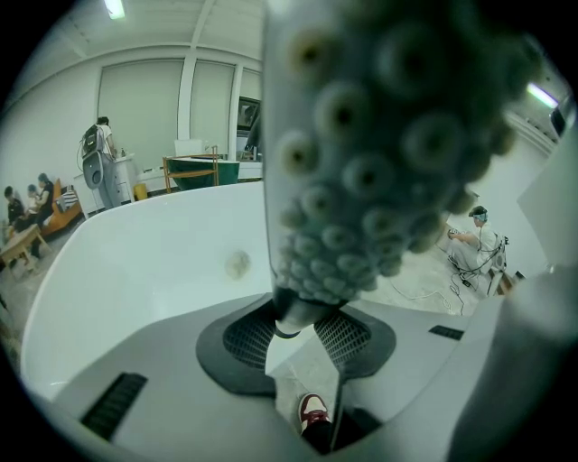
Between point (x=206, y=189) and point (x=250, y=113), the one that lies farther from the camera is point (x=250, y=113).
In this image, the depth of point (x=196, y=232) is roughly 0.595 metres.
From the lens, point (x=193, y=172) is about 1.431 metres away.
